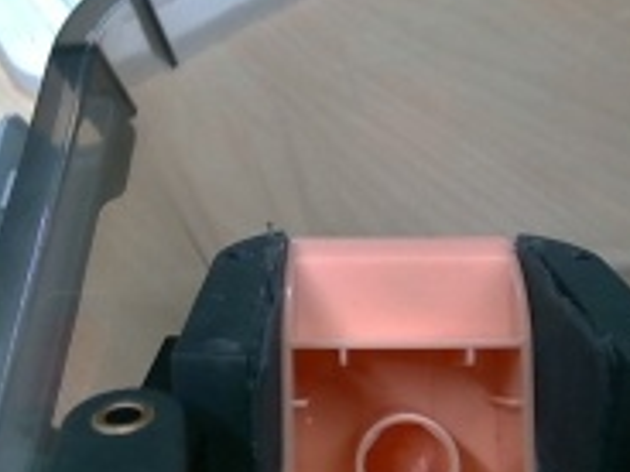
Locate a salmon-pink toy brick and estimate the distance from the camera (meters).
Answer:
[405,436], 0.091 meters

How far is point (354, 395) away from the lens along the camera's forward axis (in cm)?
9.3

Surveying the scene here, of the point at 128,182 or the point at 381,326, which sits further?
the point at 128,182

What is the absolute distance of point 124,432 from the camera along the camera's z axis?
68 mm

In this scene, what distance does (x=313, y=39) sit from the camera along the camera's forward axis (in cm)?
19.3

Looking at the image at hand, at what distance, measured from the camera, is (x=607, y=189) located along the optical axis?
0.793 feet

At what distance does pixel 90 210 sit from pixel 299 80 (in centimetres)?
7.2

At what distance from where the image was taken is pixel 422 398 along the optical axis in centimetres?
9.2

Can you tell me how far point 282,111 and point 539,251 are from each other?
13.0 centimetres

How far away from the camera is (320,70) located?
0.20 meters

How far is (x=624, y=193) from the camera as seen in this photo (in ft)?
0.79

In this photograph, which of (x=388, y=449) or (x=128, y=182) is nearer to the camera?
(x=388, y=449)

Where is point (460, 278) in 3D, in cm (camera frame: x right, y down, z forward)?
(1.9, 0.5, 9.4)

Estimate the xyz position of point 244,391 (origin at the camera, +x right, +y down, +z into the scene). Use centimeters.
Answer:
(-0.7, 1.5, 7.3)

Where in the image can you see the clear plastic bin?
(73, 145)

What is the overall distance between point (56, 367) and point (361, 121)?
0.12 m

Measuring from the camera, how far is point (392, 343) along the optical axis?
9.2 cm

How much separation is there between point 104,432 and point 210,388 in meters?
0.01
